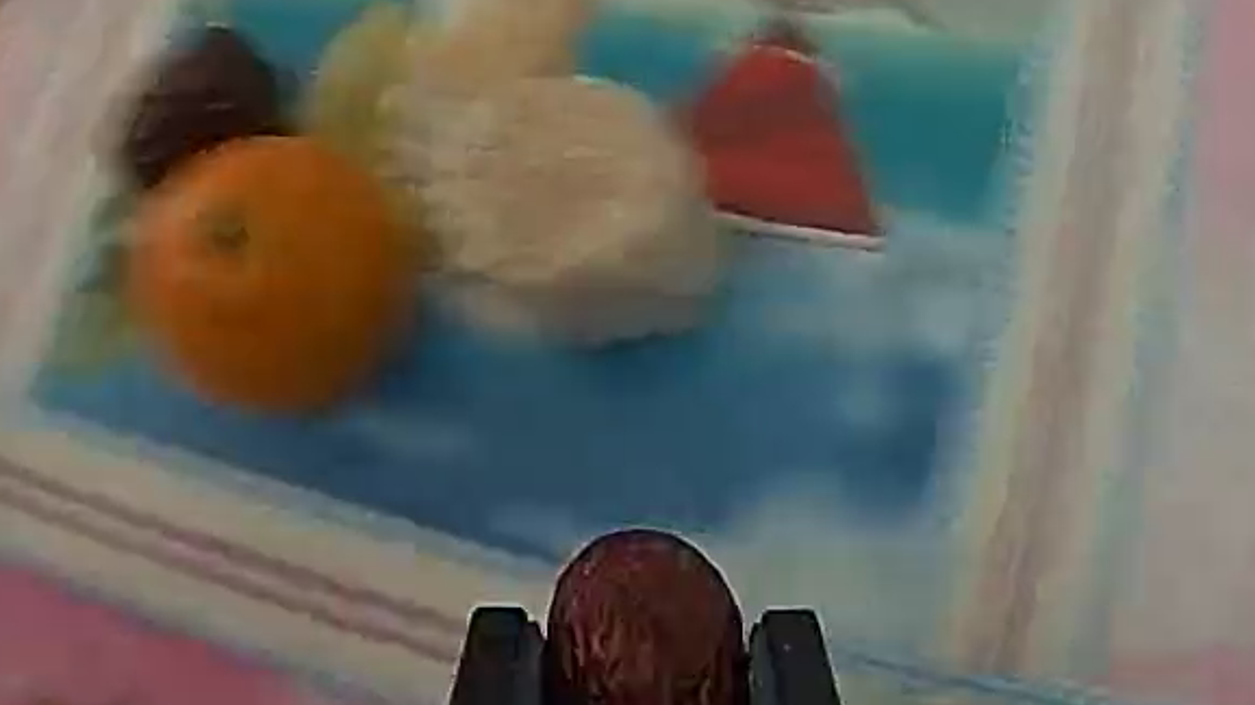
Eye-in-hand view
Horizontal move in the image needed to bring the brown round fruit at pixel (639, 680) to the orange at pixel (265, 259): left.
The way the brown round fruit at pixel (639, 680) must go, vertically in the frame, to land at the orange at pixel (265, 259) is up.
